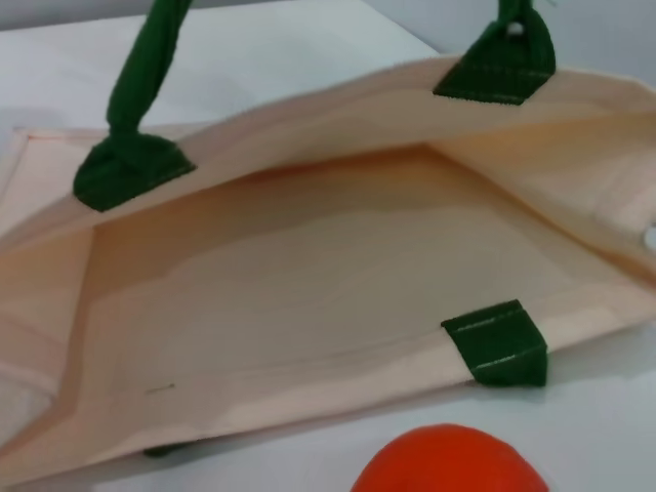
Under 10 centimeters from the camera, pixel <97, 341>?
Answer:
nope
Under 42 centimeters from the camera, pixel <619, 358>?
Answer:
yep
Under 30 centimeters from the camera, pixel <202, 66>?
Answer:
nope
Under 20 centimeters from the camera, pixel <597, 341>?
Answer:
nope
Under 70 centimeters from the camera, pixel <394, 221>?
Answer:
yep
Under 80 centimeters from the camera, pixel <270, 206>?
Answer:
yep
